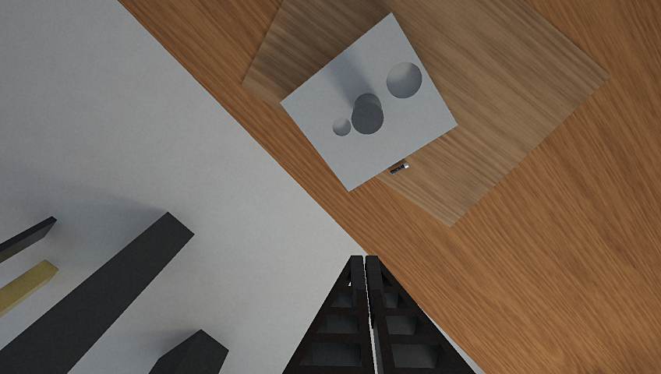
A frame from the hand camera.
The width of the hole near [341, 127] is 1.0 inches.
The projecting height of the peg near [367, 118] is 2.7 inches.
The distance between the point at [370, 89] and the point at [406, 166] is 5.0 inches.
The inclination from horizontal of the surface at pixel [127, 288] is 90 deg.
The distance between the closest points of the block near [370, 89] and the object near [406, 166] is 0.7 inches.
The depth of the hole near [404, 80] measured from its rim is 0.6 inches.
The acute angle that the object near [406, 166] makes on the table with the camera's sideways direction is 32 deg.
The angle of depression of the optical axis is 64 deg.
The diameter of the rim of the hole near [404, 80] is 1.7 inches.
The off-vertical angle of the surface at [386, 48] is 90 deg.
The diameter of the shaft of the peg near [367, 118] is 1.3 inches.
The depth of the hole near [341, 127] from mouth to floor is 0.3 inches.
